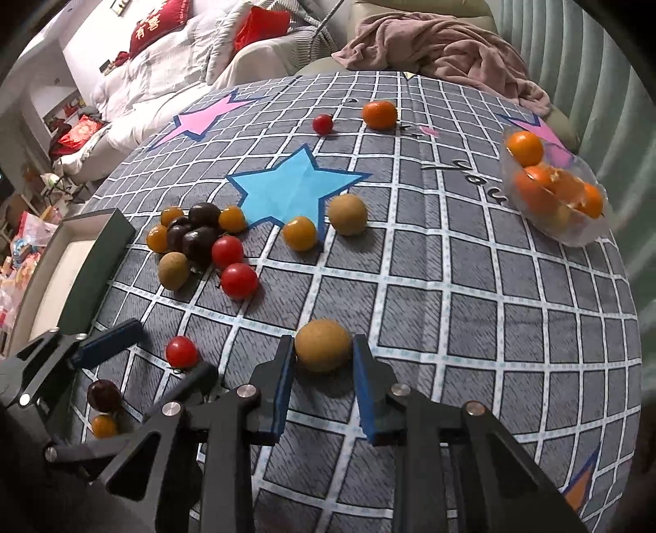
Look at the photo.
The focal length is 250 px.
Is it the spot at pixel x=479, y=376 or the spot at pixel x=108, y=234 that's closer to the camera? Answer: spot at pixel x=479, y=376
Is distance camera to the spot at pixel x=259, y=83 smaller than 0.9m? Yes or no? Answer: Yes.
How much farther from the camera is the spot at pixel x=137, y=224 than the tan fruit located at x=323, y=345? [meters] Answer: 0.107
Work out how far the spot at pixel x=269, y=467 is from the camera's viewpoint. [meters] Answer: 0.100
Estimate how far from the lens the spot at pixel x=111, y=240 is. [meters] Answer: 0.169
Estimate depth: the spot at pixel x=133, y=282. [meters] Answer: 0.172
